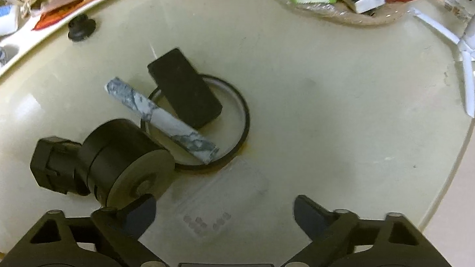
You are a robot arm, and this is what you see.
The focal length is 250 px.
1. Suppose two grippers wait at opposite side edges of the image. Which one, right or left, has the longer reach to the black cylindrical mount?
Right.
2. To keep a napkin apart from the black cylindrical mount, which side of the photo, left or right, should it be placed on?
Right.
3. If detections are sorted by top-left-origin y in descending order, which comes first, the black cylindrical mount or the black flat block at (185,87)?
The black cylindrical mount.
